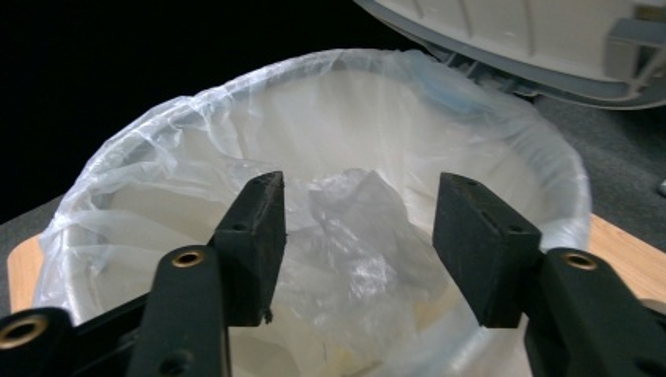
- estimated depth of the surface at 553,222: 12.1 cm.
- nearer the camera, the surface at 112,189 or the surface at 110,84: The surface at 112,189.
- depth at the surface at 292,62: 22.1 cm.
